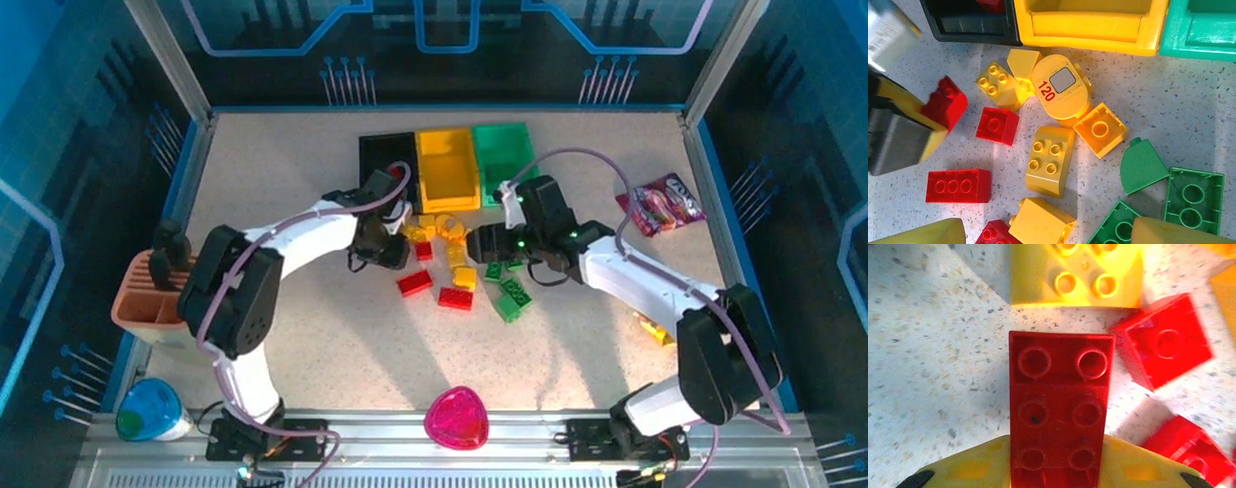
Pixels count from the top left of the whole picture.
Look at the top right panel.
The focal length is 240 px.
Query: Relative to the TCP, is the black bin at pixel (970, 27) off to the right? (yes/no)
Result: No
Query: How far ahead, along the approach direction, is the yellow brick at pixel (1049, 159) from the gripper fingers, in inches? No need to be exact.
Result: Roughly 4 in
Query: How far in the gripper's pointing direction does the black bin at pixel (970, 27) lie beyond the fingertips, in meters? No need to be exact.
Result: Roughly 0.21 m
